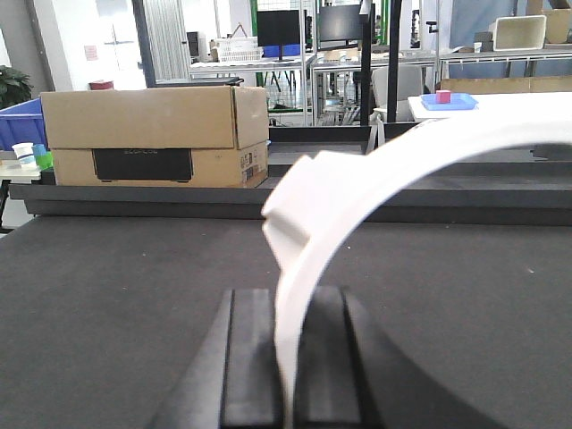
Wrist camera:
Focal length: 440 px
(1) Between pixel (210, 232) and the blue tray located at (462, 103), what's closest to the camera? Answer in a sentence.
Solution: Checking pixel (210, 232) against the blue tray located at (462, 103), the one with less depth is pixel (210, 232).
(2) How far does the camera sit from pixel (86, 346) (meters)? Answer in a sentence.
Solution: Pixel (86, 346) appears at a camera distance of 0.623m.
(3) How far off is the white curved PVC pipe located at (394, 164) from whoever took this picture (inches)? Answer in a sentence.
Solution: The camera is separated from the white curved PVC pipe located at (394, 164) by 3.3in.
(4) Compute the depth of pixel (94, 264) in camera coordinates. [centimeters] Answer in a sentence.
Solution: Pixel (94, 264) is at a depth of 83.5cm.
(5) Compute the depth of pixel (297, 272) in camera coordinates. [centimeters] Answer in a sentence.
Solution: Pixel (297, 272) is at a depth of 8.5cm.
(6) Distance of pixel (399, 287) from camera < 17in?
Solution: no
